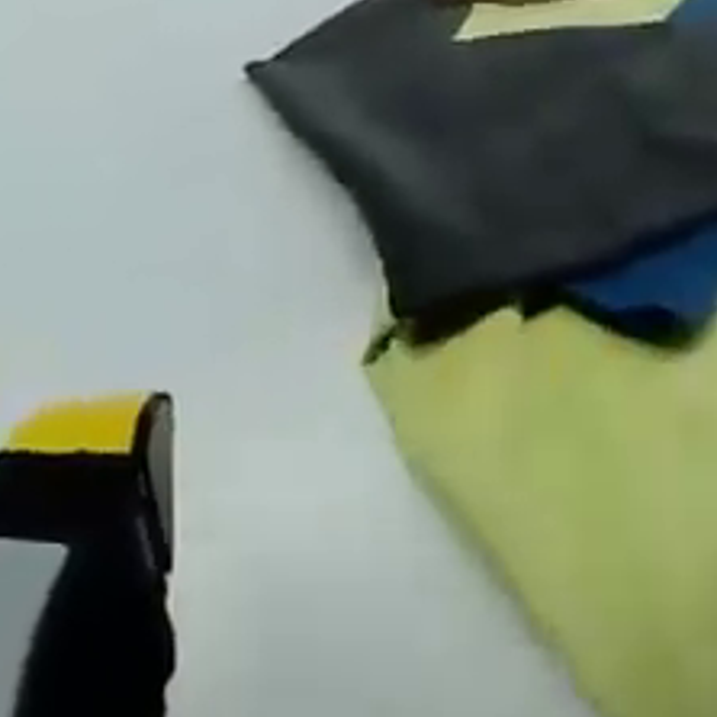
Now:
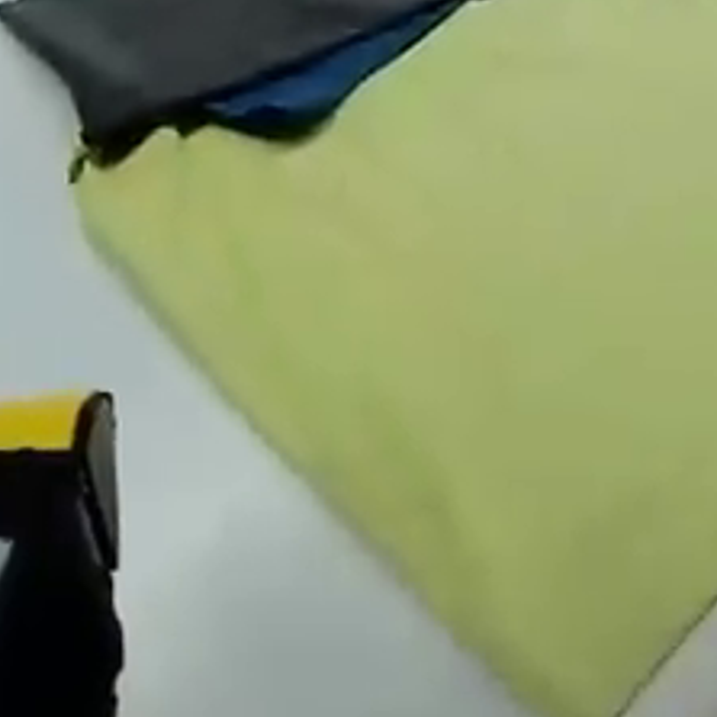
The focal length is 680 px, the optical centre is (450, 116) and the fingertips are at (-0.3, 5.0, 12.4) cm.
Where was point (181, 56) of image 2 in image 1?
[520, 200]
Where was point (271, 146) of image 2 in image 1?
[645, 351]
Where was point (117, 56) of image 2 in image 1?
[429, 180]
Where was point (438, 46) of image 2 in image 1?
out of view
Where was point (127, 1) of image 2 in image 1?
[427, 95]
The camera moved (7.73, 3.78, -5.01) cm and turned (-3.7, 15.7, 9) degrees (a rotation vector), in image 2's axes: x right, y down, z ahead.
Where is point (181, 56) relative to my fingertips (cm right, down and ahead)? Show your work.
Same point in image 1: (520, 200)
Lens distortion: too large to triangulate
Depth by eye ≈ 26.6 cm
Right of the camera ≈ -11.1 cm
Down from the camera ≈ -2.5 cm
Offset = (right, down, depth) - fingertips = (-11.1, -2.5, 26.6) - (-0.3, 5.0, 12.4) = (-10.8, -7.5, 14.2) cm
Between the fingers? no
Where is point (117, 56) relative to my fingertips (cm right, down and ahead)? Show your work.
Same point in image 1: (429, 180)
Lens distortion: too large to triangulate
Depth by eye ≈ 26.5 cm
Right of the camera ≈ -14.2 cm
Down from the camera ≈ -2.6 cm
Offset = (right, down, depth) - fingertips = (-14.2, -2.6, 26.5) - (-0.3, 5.0, 12.4) = (-13.9, -7.6, 14.1) cm
Between the fingers? no
